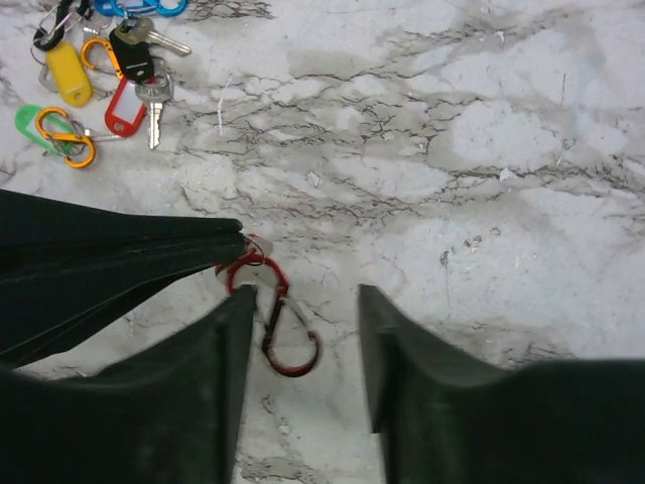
If the photo were rotated 90 degrees clockwise, which would be further left: the silver key at (155,93) or the thin red clip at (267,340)?
the thin red clip
If this photo were flipped vertically, top to bottom, would the silver key at (155,93) be on the left or right side of the thin red clip?
left
Measuring horizontal pixel position from the image's left edge, is the thin red clip nearer to that edge than the silver key at (155,93)?
no
From which side should air be blown at the yellow tag at (63,63) to move it away from the photo's middle, right or left?
right
Sharing only one half of the picture, left or right, which half would mostly leave out the yellow tag at (63,63)?
right
